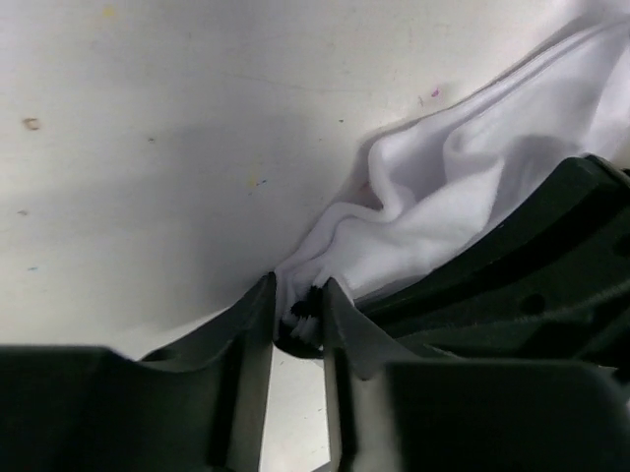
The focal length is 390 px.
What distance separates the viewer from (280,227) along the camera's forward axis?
138 mm

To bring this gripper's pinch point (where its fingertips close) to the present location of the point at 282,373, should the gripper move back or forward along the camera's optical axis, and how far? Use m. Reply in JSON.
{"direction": "forward", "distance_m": 0.044}

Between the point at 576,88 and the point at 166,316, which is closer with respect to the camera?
the point at 166,316

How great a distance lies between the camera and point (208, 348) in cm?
7.9

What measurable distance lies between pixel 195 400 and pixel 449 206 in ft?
0.391

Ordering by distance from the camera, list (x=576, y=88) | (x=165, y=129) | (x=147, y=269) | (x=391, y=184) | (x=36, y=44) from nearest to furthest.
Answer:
(x=36, y=44), (x=165, y=129), (x=147, y=269), (x=391, y=184), (x=576, y=88)

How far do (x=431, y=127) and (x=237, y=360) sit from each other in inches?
4.34

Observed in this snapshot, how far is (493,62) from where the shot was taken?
0.476ft

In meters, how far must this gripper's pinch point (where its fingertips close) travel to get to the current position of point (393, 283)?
0.041

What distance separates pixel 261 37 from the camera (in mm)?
98

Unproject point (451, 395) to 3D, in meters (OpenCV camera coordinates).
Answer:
(0.011, 0.013, 0.032)

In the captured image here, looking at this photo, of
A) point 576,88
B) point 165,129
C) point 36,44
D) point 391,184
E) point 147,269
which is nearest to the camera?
point 36,44

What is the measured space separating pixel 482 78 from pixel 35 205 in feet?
0.503

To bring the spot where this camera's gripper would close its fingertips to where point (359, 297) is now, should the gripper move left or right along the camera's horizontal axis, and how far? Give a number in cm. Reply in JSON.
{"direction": "right", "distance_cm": 2.5}

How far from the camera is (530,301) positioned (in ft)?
0.447

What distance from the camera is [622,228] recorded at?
0.404 feet

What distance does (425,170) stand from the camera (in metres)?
0.154

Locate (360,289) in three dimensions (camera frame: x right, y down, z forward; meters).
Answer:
(0.019, 0.021, 0.156)

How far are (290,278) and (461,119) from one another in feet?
0.299

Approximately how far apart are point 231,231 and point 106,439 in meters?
0.092

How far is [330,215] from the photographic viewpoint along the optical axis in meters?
0.146

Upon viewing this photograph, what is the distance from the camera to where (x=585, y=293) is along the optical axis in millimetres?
125

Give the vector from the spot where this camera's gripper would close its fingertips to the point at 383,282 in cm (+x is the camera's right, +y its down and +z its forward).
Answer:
(3.5, 0.0, 0.9)

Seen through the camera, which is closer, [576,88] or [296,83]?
[296,83]

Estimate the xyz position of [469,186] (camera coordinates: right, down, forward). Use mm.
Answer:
(58, -20, 144)

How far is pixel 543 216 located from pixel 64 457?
0.531ft

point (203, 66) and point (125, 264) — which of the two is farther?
point (125, 264)
